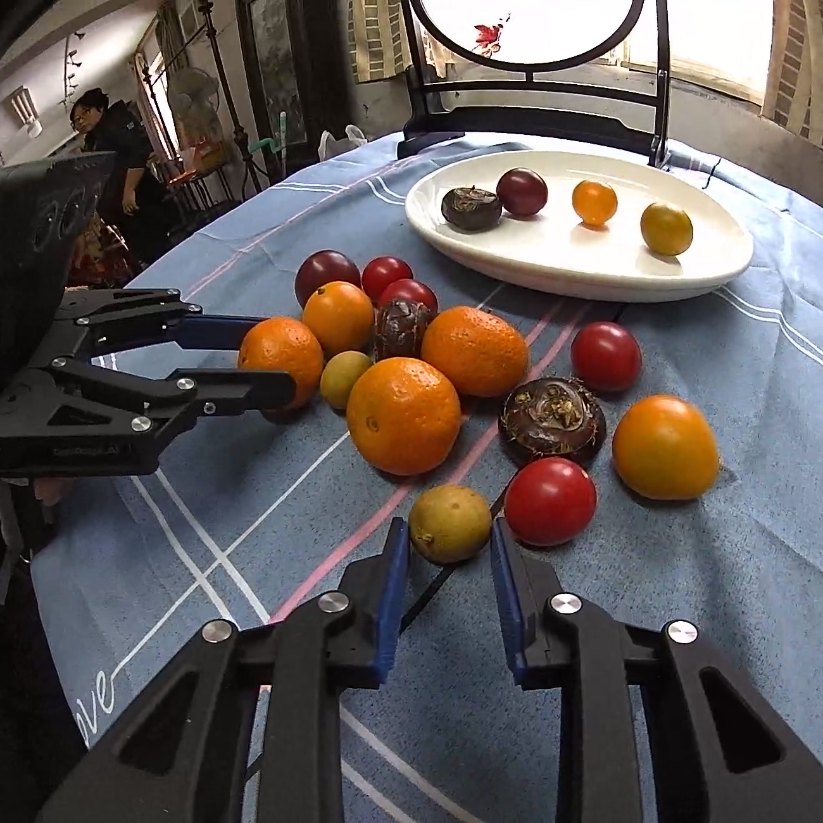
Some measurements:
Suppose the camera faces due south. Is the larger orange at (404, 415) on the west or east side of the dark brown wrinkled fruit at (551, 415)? east
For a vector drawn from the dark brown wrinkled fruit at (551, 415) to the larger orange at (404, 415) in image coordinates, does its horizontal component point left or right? left
